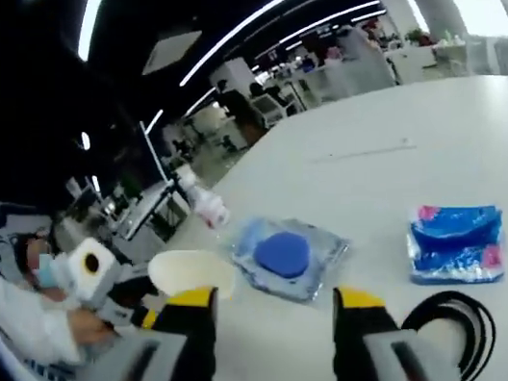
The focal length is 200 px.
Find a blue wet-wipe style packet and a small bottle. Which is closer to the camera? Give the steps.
Blue wet-wipe style packet: at (327, 246), depth ≈ 27.8 cm
Small bottle: at (206, 203), depth ≈ 36.3 cm
Depths: 27.8 < 36.3
Closer to the camera: blue wet-wipe style packet
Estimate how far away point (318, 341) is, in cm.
18.5
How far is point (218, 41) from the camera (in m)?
3.29
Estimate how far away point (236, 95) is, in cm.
318.7
